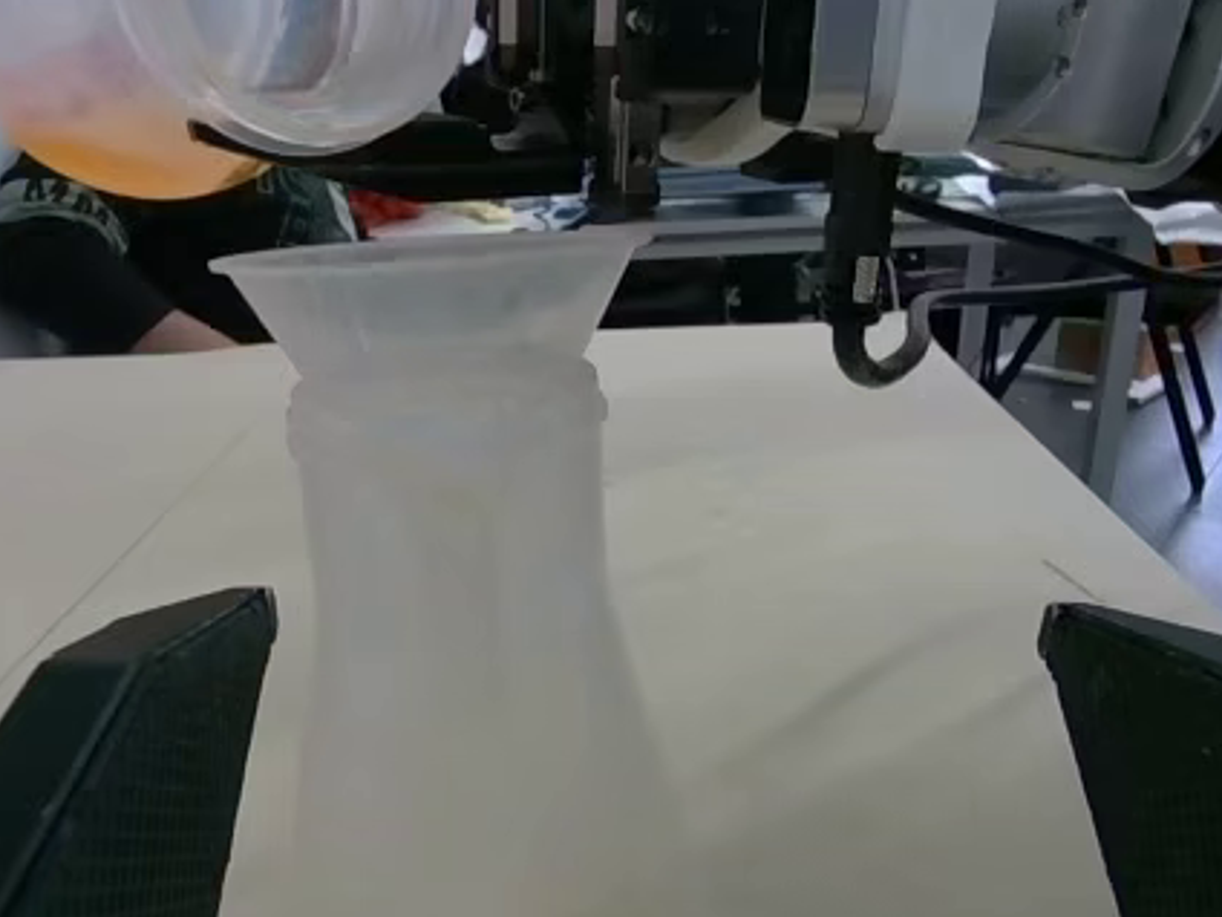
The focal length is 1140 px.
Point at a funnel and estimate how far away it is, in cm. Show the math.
Position in the image: (358, 307)
Opposite edges: (257, 313), (611, 292)
Apparent size = sqrt((611 - 257)**2 + (313 - 292)**2) = 355 px
True size ~ 4.5 cm
Distance from the camera = focal length * true size / apparent size = 1140 * 4.5 / 355 = 14.5 cm
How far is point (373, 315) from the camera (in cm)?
14.0
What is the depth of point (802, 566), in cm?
41.8
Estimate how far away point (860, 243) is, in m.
0.28
